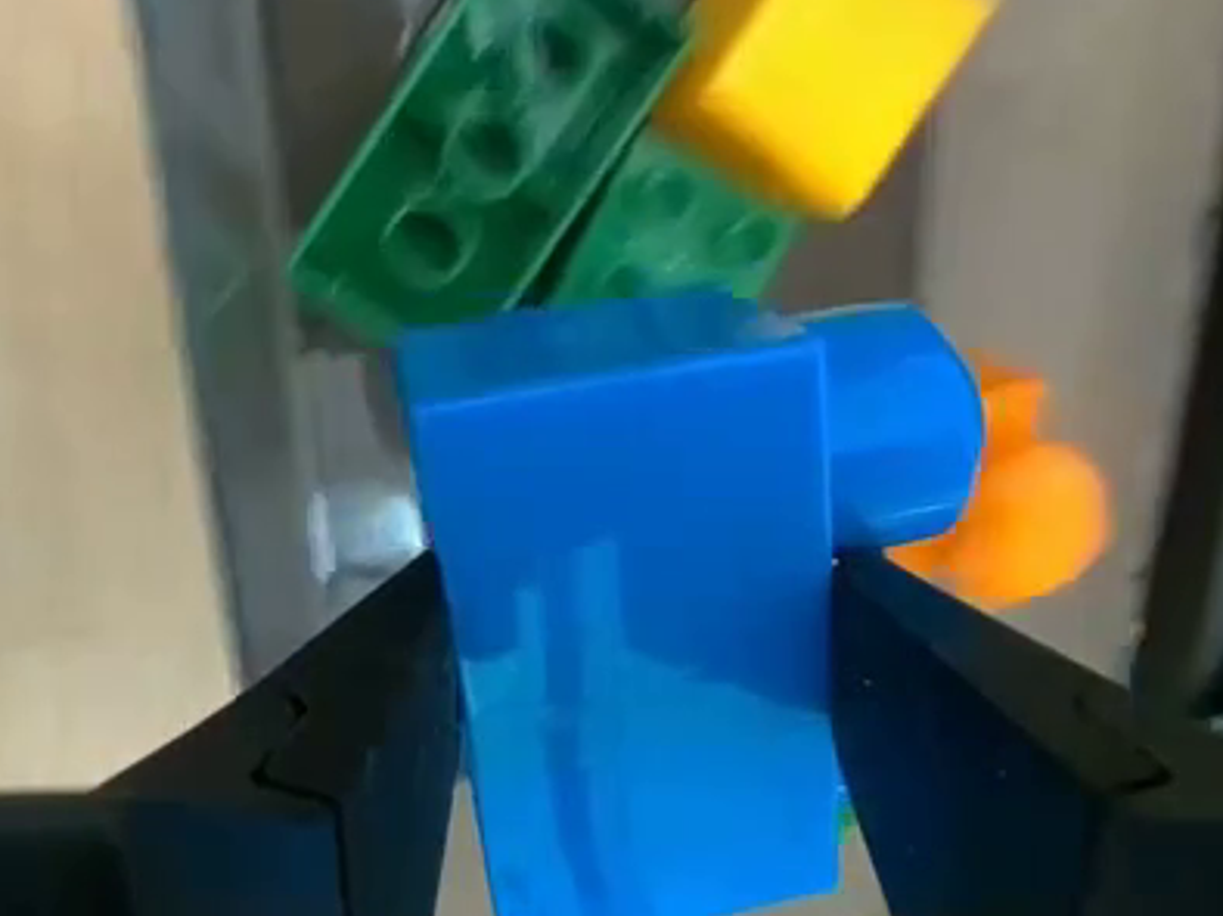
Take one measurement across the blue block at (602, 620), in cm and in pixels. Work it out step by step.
Real size ≈ 3.5 cm
Opposite edges: (456, 647), (826, 580)
Apparent size = √((826 − 456)² + (647 − 580)²) = 376 px
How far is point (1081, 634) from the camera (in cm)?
23.7
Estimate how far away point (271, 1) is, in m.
0.157
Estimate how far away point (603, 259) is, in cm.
15.4
